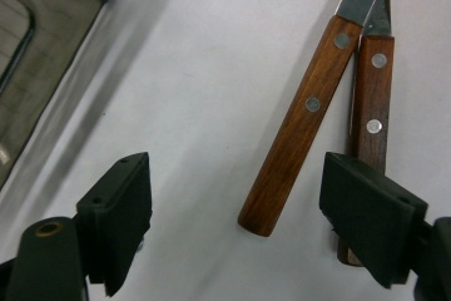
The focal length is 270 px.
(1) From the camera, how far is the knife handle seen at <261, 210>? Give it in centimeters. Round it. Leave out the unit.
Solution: 12
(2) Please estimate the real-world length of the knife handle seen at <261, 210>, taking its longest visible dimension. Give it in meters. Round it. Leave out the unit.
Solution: 0.10
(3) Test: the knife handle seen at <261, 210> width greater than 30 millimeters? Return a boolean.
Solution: False
